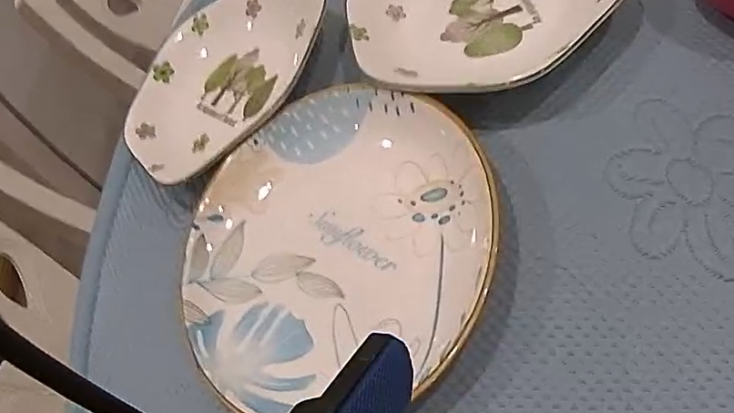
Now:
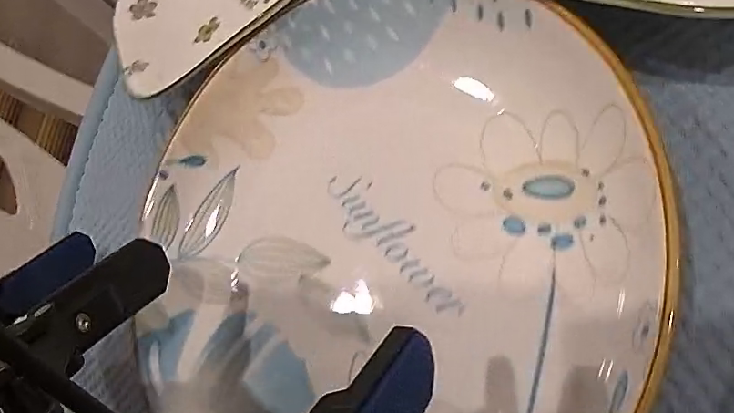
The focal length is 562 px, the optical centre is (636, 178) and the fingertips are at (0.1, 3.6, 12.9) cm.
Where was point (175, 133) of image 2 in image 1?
[201, 203]
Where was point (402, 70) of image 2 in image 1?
[344, 148]
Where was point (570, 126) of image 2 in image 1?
[442, 160]
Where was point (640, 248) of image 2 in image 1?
[481, 208]
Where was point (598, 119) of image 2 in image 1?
[455, 153]
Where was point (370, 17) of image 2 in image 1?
[321, 121]
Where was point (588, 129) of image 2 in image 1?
[450, 159]
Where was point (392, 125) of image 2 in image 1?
[343, 179]
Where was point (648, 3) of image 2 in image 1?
[476, 87]
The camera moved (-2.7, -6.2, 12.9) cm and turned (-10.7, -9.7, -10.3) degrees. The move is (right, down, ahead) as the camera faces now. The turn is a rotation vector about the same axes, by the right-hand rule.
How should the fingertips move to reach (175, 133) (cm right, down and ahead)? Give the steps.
Same point in image 1: (201, 203)
Lens distortion: too large to triangulate
Depth ≈ 15.9 cm
Right of the camera ≈ -17.5 cm
Down from the camera ≈ -1.7 cm
Offset = (right, down, depth) - fingertips = (-17.5, -1.7, 15.9) - (0.1, 3.6, 12.9) = (-17.6, -5.3, 3.0) cm
Would closing now pinch that exact spot? no
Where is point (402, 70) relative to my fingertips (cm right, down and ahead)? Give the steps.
Same point in image 1: (344, 148)
Lens distortion: too large to triangulate
Depth ≈ 18.2 cm
Right of the camera ≈ -8.2 cm
Down from the camera ≈ -3.8 cm
Offset = (right, down, depth) - fingertips = (-8.2, -3.8, 18.2) - (0.1, 3.6, 12.9) = (-8.3, -7.4, 5.3) cm
Would closing now pinch that exact spot? no
